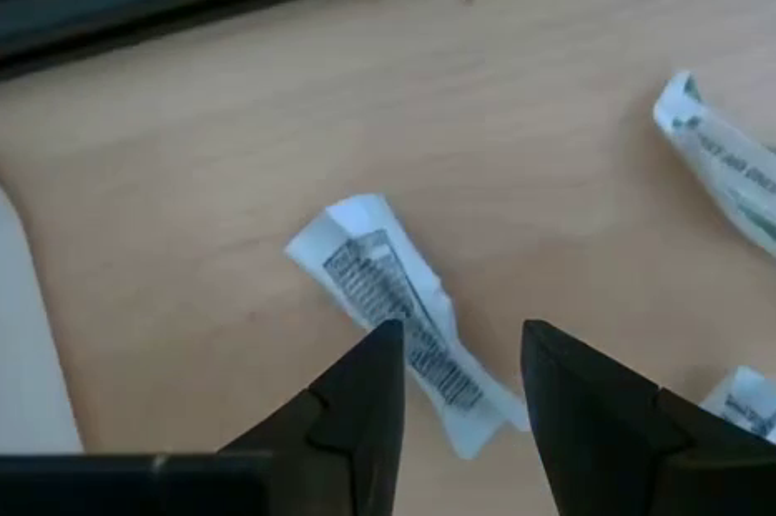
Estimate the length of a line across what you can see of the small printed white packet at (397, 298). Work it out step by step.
Real size ≈ 6.2 cm
Opposite edges: (322, 211), (505, 424)
Apparent size = √((505 - 322)² + (424 - 211)²) = 281 px
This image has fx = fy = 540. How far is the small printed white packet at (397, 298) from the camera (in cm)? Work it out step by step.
Distance = focal length × real size / apparent size = 540 × 6.2 / 281 = 11.9 cm
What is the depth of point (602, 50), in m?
0.113
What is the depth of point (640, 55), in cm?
11.3
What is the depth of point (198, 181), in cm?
11.8
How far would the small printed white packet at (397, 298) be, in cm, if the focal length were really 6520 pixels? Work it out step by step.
Distance = focal length × real size / apparent size = 6520 × 6.2 / 281 = 143.9 cm
